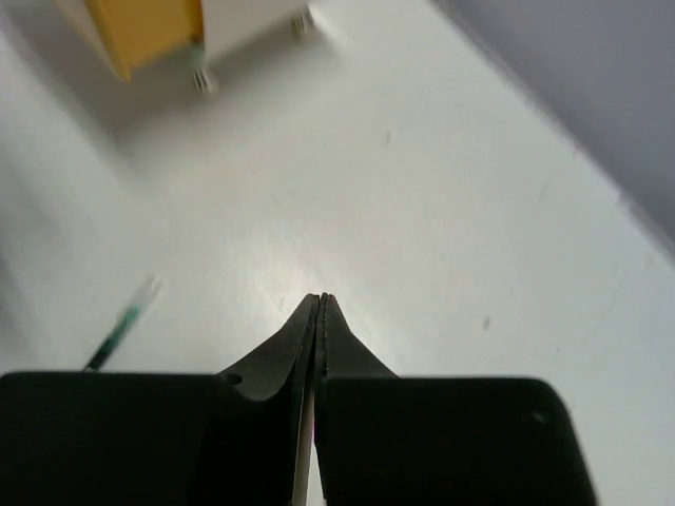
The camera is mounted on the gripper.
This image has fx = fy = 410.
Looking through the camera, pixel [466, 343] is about 14.4 in away.
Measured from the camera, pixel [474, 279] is 15.1 in away.
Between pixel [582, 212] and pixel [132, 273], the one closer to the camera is pixel [132, 273].
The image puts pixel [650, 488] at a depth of 13.9 in.
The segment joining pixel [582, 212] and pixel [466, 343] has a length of 7.8 in.
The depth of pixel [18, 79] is 14.6 in.
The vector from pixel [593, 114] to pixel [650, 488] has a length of 14.6 in.
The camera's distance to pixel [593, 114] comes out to 17.7 in.
